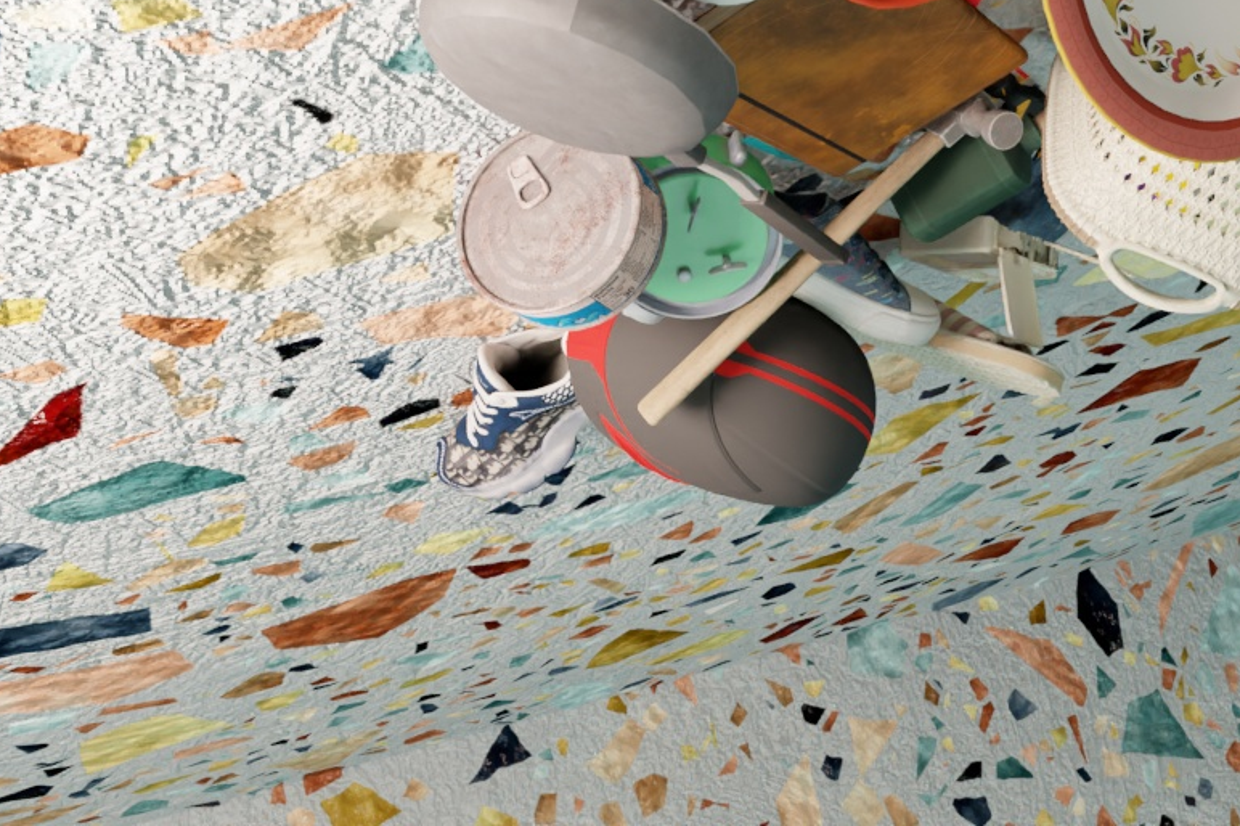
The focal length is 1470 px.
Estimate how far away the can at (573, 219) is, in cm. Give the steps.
Edge pixels: (457, 230), (664, 230)
True size across the line of sight ≈ 13.4 cm
Size in the image = 664 - 457 = 207 px
Distance = focal length * true size / size in the image = 1470 * 13.4 / 207 = 95.2 cm
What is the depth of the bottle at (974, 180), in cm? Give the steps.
Edge pixels: (896, 214), (1039, 134)
True size across the line of sight ≈ 12.1 cm
Size in the image = sqrt((1039 - 896)^2 + (214 - 134)^2) = 164 px
Distance = focal length * true size / size in the image = 1470 * 12.1 / 164 = 108.5 cm
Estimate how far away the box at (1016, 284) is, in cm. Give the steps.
Edge pixels: (899, 223), (1094, 260)
True size across the line of sight ≈ 17.2 cm
Size in the image = sqrt((1094 - 899)^2 + (260 - 223)^2) = 198 px
Distance = focal length * true size / size in the image = 1470 * 17.2 / 198 = 127.7 cm
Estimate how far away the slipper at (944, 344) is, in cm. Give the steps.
Edge pixels: (800, 287), (1064, 381)
True size across the line of sight ≈ 24.5 cm
Size in the image = sqrt((1064 - 800)^2 + (381 - 287)^2) = 280 px
Distance = focal length * true size / size in the image = 1470 * 24.5 / 280 = 128.6 cm
